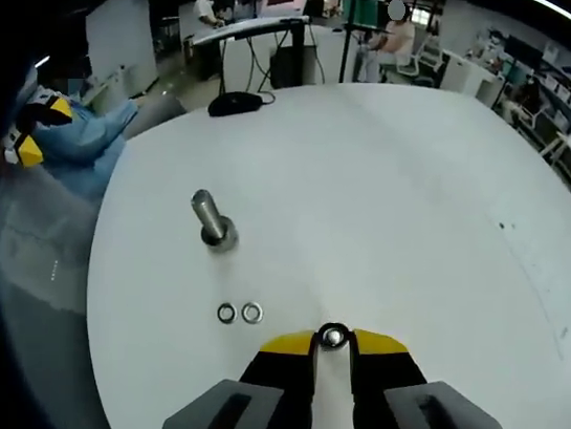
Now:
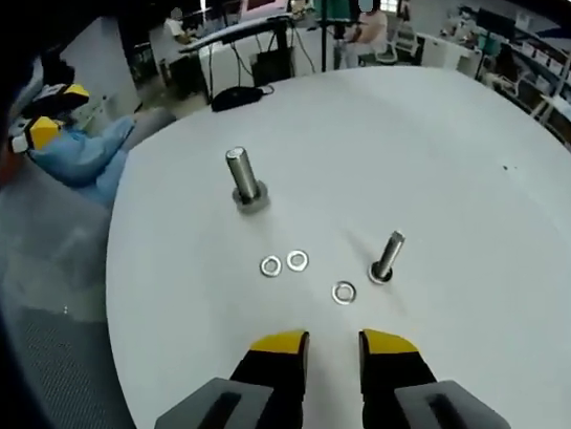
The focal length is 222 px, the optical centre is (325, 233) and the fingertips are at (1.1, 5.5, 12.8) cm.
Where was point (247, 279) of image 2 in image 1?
[205, 321]
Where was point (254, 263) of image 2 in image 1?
[211, 308]
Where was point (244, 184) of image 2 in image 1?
[211, 225]
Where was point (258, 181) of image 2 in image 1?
[227, 222]
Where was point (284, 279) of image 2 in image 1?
[237, 328]
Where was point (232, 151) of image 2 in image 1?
[197, 197]
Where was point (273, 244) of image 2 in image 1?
[231, 292]
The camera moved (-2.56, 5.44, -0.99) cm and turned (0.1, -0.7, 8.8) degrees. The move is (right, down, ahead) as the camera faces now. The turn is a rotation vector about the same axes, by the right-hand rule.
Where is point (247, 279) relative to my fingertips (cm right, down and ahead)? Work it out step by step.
Match in image 1: (205, 321)
Lens distortion: too large to triangulate
Depth by eye: about 17.7 cm
Right of the camera: about -6.6 cm
Down from the camera: about 3.9 cm
From the fingertips = (right, down, depth) - fingertips = (-6.6, 3.9, 17.7) - (1.1, 5.5, 12.8) = (-7.7, -1.6, 4.9) cm
Would closing now pinch that exact spot? no
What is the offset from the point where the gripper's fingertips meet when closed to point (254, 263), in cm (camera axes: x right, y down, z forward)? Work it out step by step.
Match in image 1: (211, 308)
Lens distortion: too large to triangulate
Depth by eye: about 18.4 cm
Right of the camera: about -6.2 cm
Down from the camera: about 2.7 cm
From the fingertips = (right, down, depth) - fingertips = (-6.2, 2.7, 18.4) - (1.1, 5.5, 12.8) = (-7.3, -2.8, 5.6) cm
Would closing now pinch that exact spot? no
